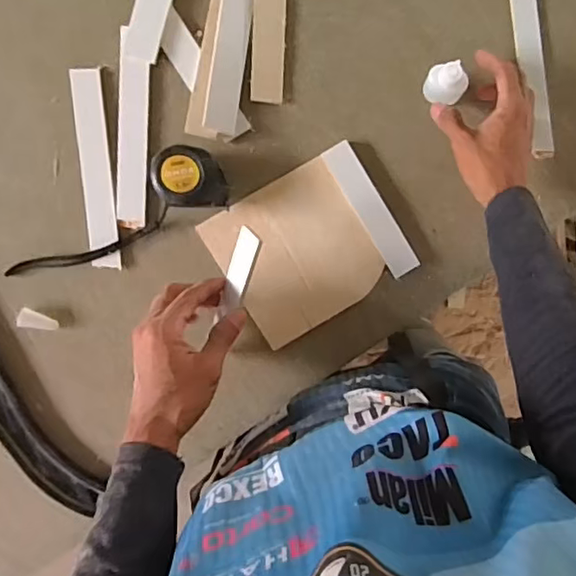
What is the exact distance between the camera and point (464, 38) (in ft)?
1.856

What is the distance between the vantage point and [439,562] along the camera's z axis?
30.4 cm

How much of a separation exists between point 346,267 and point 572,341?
25.0 centimetres

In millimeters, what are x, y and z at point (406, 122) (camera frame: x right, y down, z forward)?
(128, -174, 579)

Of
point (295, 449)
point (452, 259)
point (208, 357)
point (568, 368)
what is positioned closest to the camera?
point (568, 368)

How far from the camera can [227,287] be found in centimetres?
55.5

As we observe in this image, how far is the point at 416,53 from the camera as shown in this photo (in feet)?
1.879

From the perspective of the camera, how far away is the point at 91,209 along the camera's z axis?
60.4 centimetres

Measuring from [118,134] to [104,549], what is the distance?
0.380 m

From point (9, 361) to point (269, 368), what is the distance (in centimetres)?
24.8

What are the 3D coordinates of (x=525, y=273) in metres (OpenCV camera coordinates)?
(0.206, -0.012, 0.450)

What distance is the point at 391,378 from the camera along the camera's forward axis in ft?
1.670

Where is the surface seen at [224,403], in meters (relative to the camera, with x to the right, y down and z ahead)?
(-0.060, 0.122, 0.604)

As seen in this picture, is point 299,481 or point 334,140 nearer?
point 299,481

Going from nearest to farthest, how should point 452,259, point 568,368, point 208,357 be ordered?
point 568,368 → point 208,357 → point 452,259

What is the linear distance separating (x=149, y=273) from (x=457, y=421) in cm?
35.6

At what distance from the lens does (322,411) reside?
0.500 metres

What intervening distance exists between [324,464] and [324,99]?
0.369m

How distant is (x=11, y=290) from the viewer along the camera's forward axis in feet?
2.007

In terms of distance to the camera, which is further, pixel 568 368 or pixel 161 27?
pixel 161 27

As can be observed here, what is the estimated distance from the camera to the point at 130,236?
0.601m

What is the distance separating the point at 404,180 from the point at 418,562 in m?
0.397
